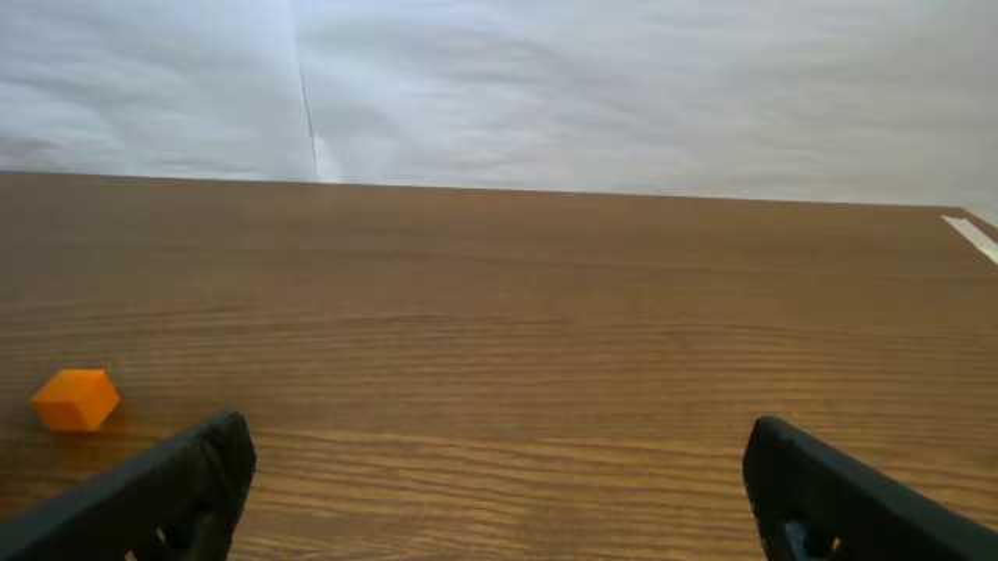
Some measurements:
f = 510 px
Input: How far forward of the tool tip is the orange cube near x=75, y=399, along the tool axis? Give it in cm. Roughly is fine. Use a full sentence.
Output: Along the gripper's pointing direction, the orange cube near x=75, y=399 lies ahead of the fingertips by 12 cm.
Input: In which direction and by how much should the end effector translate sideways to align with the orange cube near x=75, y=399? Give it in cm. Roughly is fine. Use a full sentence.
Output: The off-center distance of the orange cube near x=75, y=399 from the gripper centerline is 25 cm left.
